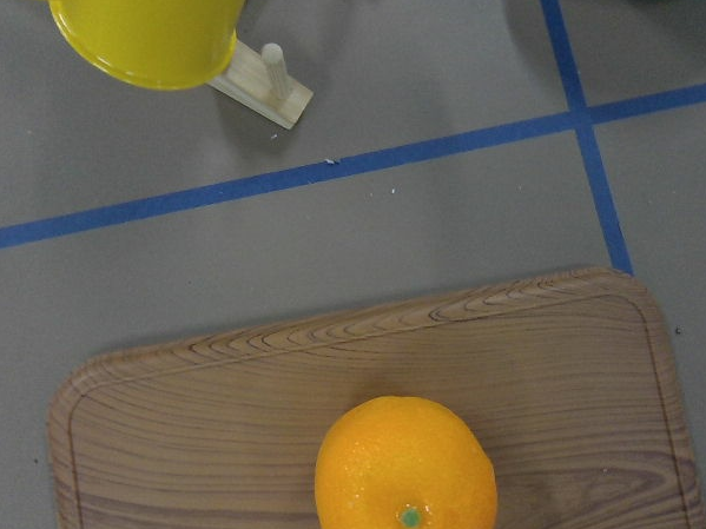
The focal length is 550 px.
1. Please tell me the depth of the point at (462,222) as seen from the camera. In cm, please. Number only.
28.6
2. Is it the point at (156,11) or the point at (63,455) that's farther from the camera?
point at (63,455)
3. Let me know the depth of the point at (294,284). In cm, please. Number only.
27.7
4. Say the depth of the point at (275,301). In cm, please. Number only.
27.6
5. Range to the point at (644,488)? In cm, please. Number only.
26.3
